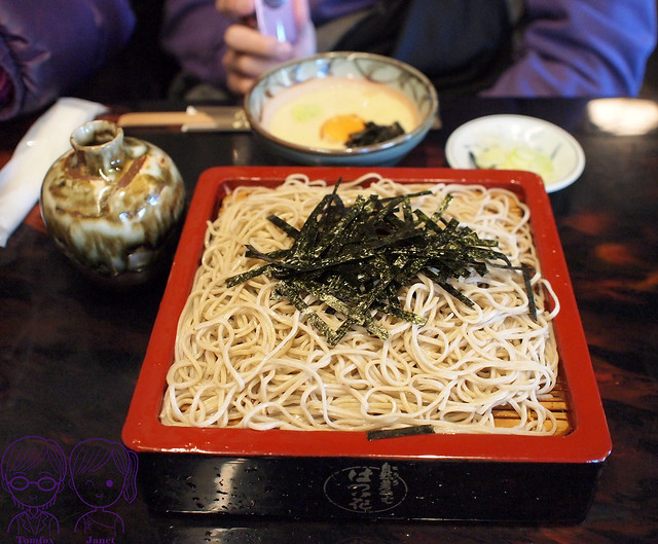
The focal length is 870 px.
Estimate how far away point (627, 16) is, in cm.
66.1
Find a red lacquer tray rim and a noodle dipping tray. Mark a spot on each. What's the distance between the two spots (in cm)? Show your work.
Red lacquer tray rim: pixel (357, 442), depth ≈ 37.6 cm
Noodle dipping tray: pixel (353, 455), depth ≈ 37.3 cm
Gap in the image plane ≈ 0.5 cm
Depth gap = 37.6 - 37.3 = 0.3 cm
Total distance = √(gap in the image plane² + depth gap²) = √(0.5² + 0.3²) = 0.6 cm
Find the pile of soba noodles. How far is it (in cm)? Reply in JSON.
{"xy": [364, 368], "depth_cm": 41.3}
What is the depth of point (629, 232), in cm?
54.9
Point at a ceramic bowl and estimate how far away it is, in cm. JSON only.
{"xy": [350, 71], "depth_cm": 62.2}
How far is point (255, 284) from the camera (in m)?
0.45
